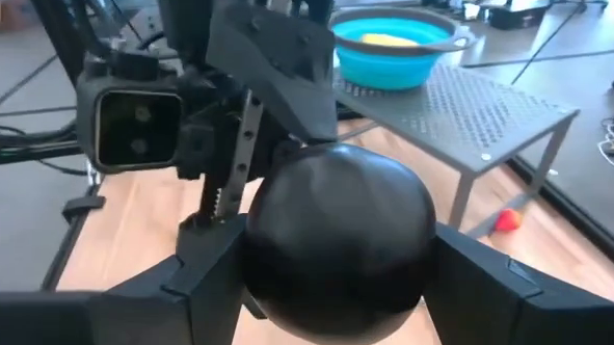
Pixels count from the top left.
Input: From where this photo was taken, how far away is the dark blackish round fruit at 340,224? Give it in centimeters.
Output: 7.7
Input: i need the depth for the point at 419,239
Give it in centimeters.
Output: 8.1
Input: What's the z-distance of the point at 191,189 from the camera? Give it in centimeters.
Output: 57.7
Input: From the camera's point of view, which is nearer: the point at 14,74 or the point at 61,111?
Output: point at 61,111
